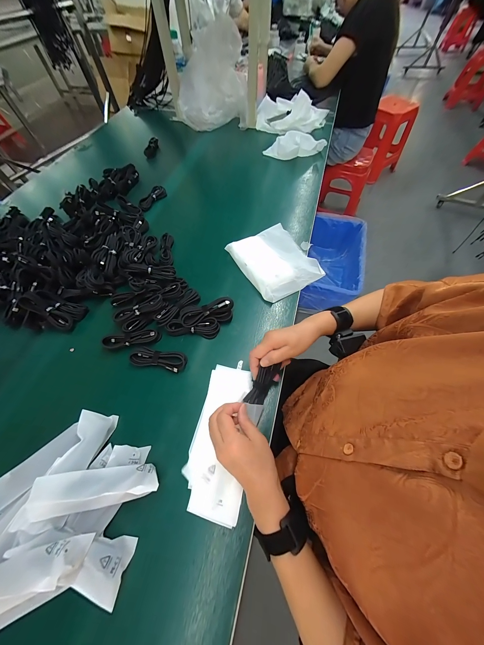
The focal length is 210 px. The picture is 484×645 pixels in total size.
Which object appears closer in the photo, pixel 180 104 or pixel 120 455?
pixel 120 455

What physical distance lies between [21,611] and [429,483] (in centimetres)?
49.6

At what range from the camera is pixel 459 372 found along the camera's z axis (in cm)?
18.8

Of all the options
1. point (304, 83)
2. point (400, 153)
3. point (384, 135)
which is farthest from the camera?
point (400, 153)

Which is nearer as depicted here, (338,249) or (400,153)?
(338,249)

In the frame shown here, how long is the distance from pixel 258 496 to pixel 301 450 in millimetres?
85

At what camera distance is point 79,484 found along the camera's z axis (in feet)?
0.931

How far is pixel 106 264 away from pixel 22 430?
0.518m

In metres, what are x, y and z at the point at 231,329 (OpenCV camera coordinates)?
(-0.022, 0.016, 0.456)

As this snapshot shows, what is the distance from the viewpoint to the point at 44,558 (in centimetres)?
24.8

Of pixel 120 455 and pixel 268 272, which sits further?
pixel 268 272

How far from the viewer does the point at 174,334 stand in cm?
45.5

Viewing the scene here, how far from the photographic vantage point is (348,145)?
1.197 meters

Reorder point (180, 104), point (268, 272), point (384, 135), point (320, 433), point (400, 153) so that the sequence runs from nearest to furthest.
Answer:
point (320, 433) < point (268, 272) < point (180, 104) < point (384, 135) < point (400, 153)

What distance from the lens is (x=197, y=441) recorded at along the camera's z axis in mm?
353

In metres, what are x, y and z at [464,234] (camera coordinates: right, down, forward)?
(1.720, -0.682, 1.639)

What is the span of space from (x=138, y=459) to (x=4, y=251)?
0.665 metres

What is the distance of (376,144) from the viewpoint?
1.781m

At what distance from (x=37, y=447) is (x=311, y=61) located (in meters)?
2.059

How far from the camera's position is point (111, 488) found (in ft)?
0.942

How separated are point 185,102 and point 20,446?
1324 millimetres

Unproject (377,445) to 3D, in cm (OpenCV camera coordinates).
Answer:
(12.6, 11.4, 19.6)

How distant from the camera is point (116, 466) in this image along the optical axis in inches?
12.23
